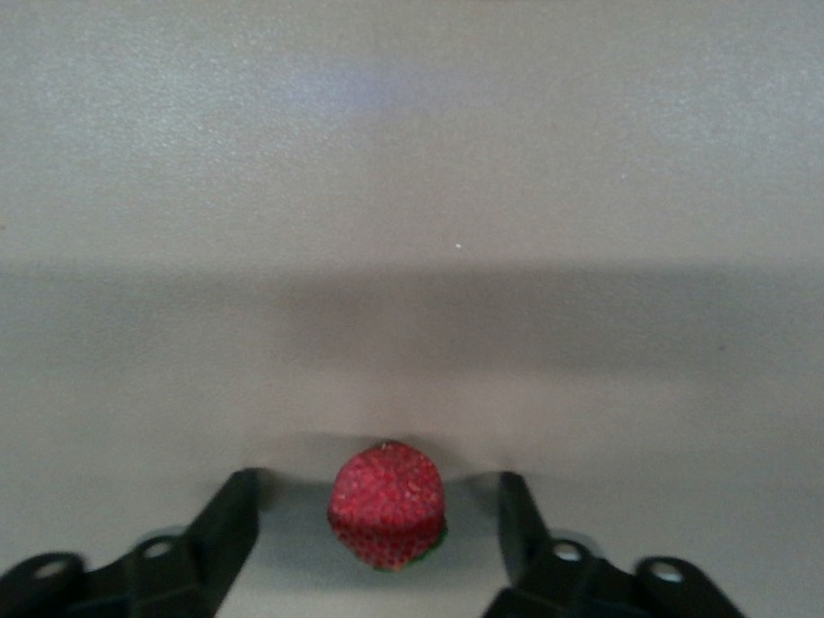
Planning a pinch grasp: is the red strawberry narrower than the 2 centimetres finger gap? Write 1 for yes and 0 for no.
0

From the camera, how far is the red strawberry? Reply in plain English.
I'd say 13.4 centimetres.

